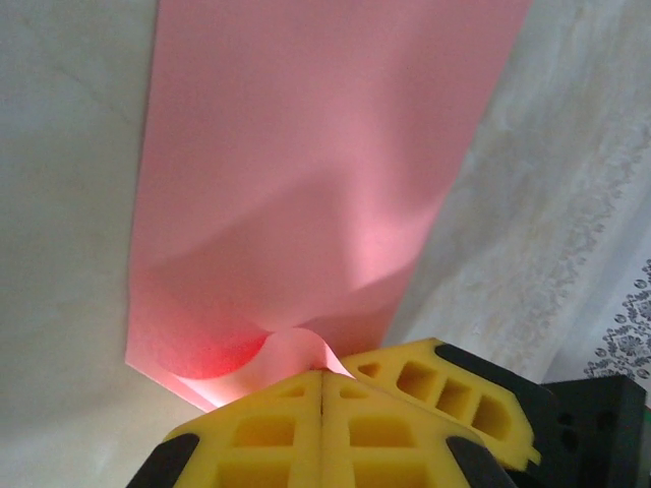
How far do you reckon the spot at pixel (x=395, y=200) is from the spot at pixel (x=447, y=145), in cm?

Around 2.9 centimeters

Estimate the true distance between the spot at pixel (x=405, y=370) and the spot at pixel (x=418, y=48). I need it in cm.

Around 9.5 centimeters

The spot at pixel (x=486, y=311) or the spot at pixel (x=405, y=370): which one is farther away from the camera?

The spot at pixel (x=486, y=311)

Is the spot at pixel (x=418, y=48) less than 5 centimeters away from where the picture was taken? (yes/no)

No

From the camera's point of view, is the spot at pixel (x=365, y=418) or the spot at pixel (x=447, y=145) farther away?

The spot at pixel (x=447, y=145)

Of the spot at pixel (x=423, y=329) and the spot at pixel (x=395, y=200), which has the smaller depth?

The spot at pixel (x=395, y=200)

Calculate the distance from the spot at pixel (x=423, y=329) to the spot at pixel (x=486, y=311). I need it in cm.

Around 8.0 centimeters

